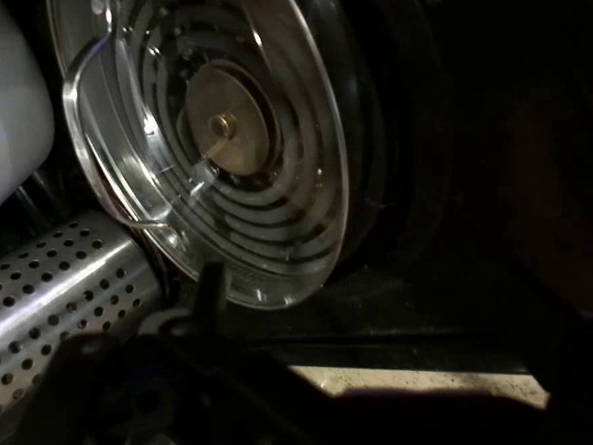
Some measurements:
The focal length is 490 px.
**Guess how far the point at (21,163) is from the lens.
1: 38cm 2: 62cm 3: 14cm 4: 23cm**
1

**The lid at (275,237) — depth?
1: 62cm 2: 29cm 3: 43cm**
2

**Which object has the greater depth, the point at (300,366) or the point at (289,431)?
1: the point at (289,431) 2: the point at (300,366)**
2

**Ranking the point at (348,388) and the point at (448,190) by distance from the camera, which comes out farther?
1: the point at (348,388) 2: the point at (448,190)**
1

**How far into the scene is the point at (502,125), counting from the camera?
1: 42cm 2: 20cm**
2

